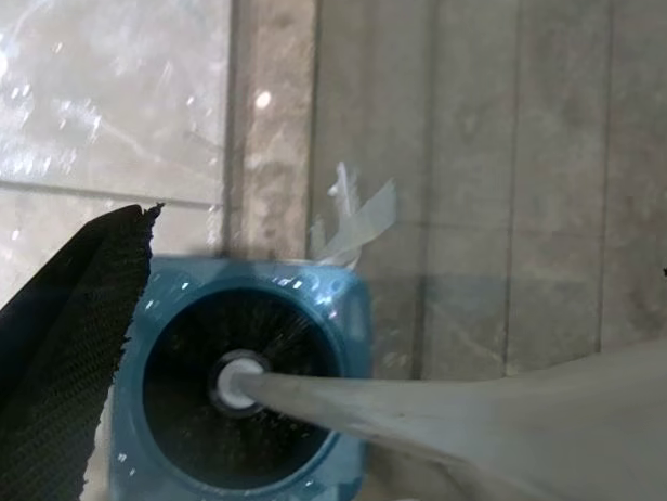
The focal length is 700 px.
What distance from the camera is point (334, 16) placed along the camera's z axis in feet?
1.566

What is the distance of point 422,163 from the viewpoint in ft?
1.606

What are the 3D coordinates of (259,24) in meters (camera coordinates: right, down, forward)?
(-0.047, -0.144, 0.452)

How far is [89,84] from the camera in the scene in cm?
45.5

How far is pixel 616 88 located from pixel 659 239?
122 millimetres

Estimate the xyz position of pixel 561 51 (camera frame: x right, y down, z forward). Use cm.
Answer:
(17.5, -15.2, 53.5)

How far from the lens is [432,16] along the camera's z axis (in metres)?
0.507

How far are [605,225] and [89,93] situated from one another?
37.5cm

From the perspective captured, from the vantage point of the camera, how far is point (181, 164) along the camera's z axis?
1.535ft

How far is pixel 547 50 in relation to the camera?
1.745 ft

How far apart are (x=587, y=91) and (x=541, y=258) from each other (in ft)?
0.459

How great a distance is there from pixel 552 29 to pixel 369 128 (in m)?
0.177

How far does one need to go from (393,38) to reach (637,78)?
8.18 inches

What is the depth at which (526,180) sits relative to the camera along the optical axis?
50.9 centimetres

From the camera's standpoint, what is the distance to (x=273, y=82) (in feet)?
1.490

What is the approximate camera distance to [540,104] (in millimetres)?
522

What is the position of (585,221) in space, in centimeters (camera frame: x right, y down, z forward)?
(18.7, -2.1, 51.4)

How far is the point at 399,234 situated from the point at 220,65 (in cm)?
16.9
